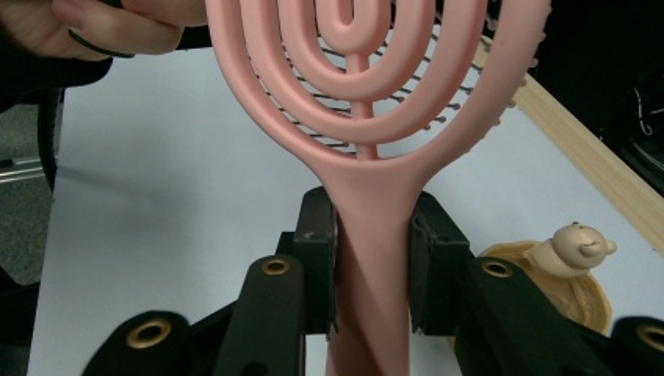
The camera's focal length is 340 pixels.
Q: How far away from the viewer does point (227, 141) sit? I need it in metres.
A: 0.346 metres
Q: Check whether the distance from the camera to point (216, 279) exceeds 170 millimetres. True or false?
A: true
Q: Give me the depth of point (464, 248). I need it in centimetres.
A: 7.0 centimetres
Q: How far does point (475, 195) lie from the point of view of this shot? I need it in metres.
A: 0.331 metres
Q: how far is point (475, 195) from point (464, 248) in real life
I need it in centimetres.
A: 28.3 centimetres
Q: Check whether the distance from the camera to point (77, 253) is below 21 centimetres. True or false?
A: false
